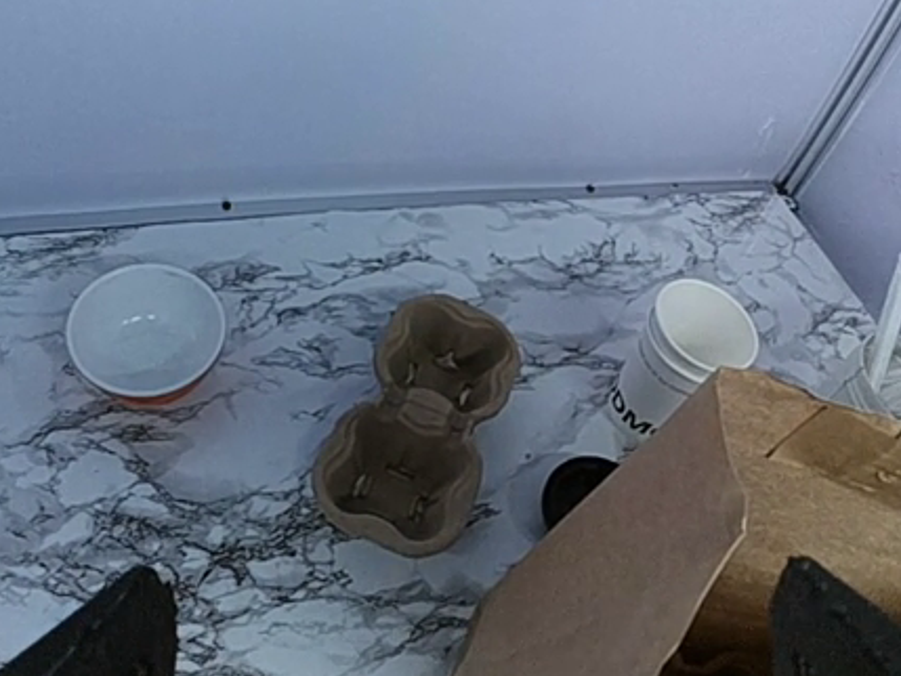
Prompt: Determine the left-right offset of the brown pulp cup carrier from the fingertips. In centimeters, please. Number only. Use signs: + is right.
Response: -5.0

